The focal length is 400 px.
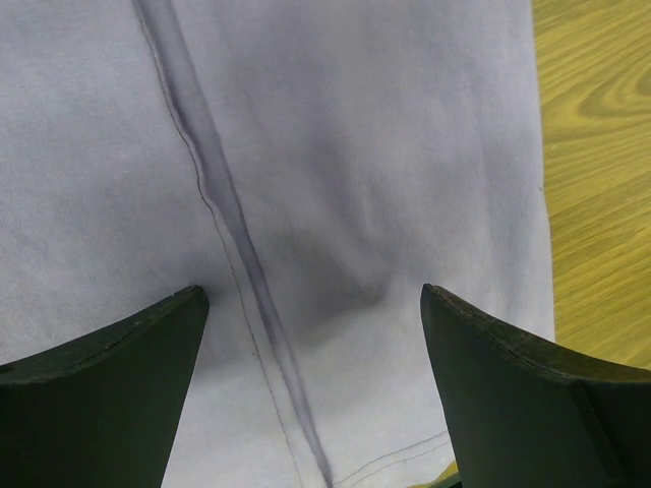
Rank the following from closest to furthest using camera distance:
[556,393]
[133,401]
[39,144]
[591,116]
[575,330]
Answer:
[556,393] → [133,401] → [39,144] → [591,116] → [575,330]

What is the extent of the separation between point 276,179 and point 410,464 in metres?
0.179

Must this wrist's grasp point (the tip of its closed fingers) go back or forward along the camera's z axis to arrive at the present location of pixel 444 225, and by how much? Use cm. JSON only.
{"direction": "forward", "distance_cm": 2.2}

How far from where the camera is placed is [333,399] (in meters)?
0.190

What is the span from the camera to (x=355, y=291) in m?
0.171

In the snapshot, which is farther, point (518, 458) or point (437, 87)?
point (437, 87)

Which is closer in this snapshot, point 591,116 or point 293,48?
point 293,48

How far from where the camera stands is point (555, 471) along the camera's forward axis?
69 mm

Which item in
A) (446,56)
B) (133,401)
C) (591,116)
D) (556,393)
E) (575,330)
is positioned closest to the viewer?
(556,393)

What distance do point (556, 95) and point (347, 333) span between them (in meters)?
0.134

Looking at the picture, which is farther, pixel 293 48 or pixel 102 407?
pixel 293 48

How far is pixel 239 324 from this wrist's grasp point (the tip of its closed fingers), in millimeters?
36

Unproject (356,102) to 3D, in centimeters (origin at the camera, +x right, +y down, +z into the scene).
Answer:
(1.0, -5.3, 14.2)

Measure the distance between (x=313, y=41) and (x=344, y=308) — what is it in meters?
0.104

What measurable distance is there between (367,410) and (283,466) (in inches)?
1.99

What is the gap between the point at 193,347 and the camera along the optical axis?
5.42 inches

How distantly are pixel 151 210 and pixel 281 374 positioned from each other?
0.293 ft

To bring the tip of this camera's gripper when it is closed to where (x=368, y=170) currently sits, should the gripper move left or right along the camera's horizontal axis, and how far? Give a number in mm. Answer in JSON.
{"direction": "right", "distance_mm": 21}

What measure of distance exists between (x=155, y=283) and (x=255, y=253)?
0.038 meters

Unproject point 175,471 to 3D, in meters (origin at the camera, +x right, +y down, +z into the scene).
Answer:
(-0.070, 0.102, 0.181)

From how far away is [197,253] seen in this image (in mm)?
147

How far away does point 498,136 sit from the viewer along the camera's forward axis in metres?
0.163

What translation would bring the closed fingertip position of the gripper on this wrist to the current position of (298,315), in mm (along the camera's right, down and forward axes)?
(-7, 12, 18)

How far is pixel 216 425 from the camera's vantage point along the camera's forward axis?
0.178 meters

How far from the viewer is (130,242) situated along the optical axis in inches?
5.46

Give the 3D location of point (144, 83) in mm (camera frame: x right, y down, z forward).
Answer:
(-57, -51, 122)

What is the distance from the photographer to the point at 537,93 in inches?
6.30
